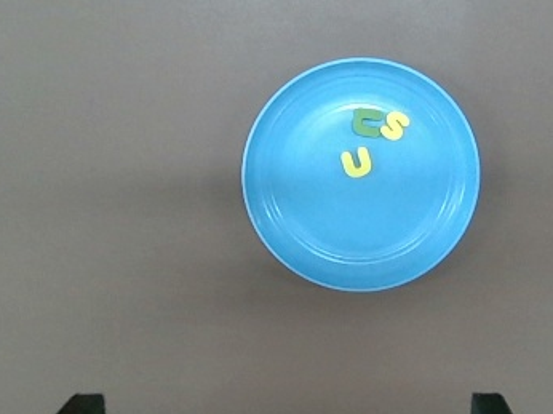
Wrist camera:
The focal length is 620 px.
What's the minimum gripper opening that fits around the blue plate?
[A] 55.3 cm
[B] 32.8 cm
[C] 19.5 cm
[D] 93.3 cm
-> C
